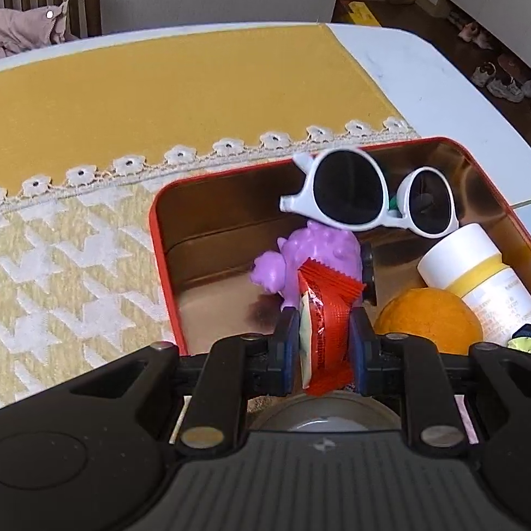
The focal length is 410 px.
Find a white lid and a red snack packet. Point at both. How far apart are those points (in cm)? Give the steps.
White lid: at (467, 246), depth ≈ 20.7 cm
Red snack packet: at (328, 293), depth ≈ 14.5 cm
Offset in the image plane ≈ 7.6 cm
Depth offset = 20.7 - 14.5 = 6.2 cm
Total distance = √(offset in the image plane² + depth offset²) = √(7.6² + 6.2²) = 9.8 cm
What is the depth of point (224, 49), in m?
0.355
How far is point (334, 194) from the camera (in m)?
0.202
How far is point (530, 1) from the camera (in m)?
1.666
